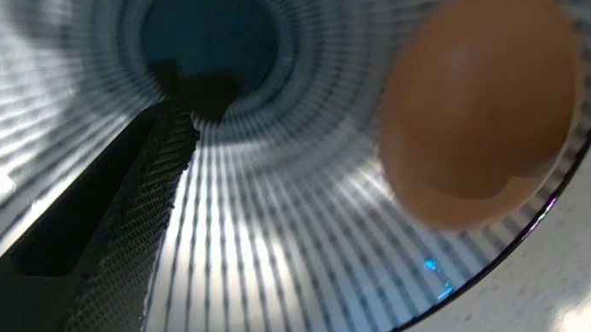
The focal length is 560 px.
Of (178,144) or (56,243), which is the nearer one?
(56,243)

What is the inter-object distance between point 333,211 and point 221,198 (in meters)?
0.031

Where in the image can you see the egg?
(480, 102)

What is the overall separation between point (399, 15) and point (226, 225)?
7.3 cm

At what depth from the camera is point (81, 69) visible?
0.434ft

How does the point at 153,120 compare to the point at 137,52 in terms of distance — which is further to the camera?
the point at 137,52

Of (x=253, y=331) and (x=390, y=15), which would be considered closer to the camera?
(x=390, y=15)

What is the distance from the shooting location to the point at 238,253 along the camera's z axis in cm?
16.0

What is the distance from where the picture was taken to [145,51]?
13.4cm

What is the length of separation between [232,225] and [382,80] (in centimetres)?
5.8

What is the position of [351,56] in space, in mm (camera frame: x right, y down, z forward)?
(14, -28, 138)

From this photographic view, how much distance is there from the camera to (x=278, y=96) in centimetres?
14.2

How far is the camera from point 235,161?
14.9 centimetres

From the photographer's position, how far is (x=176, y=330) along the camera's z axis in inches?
6.27

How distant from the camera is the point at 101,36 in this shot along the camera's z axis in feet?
0.427

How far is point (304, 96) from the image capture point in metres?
0.142

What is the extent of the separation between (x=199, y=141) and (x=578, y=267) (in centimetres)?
14.9

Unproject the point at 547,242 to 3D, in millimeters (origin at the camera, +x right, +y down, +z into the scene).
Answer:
(90, 28, 191)
